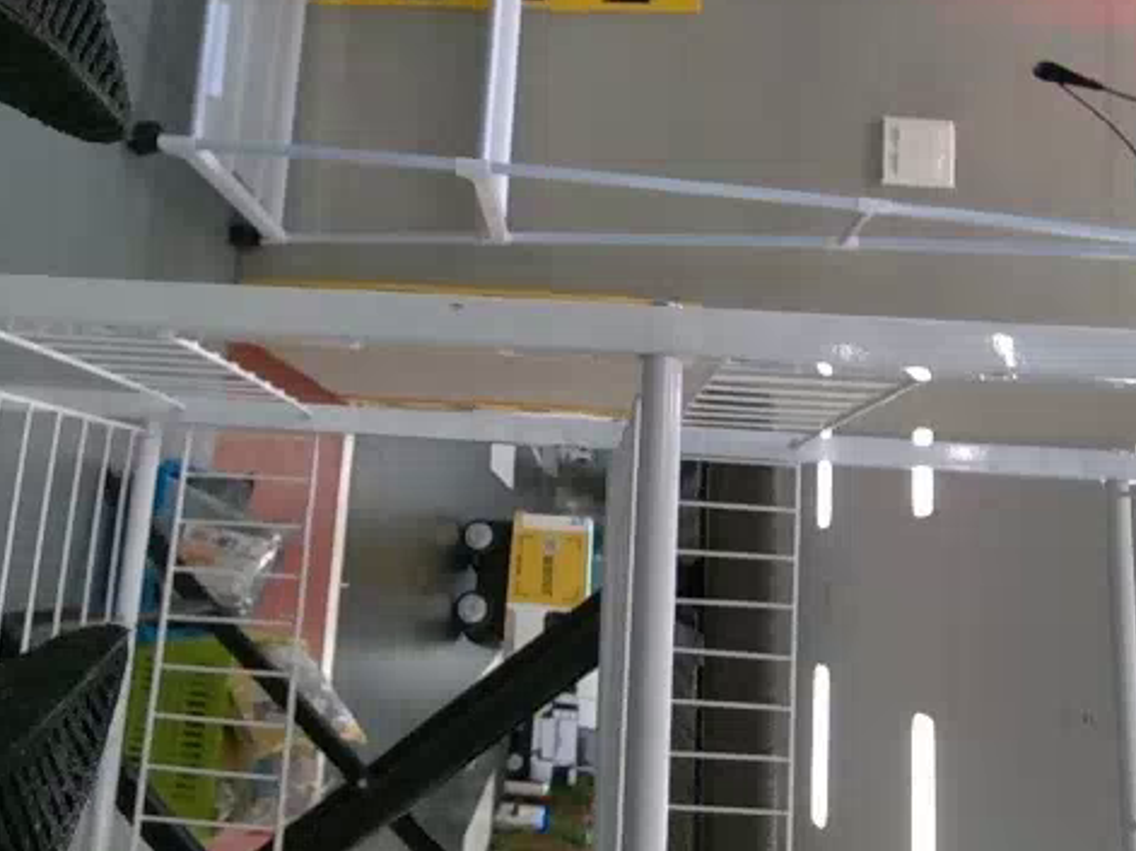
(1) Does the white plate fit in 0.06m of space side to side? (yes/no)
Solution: no
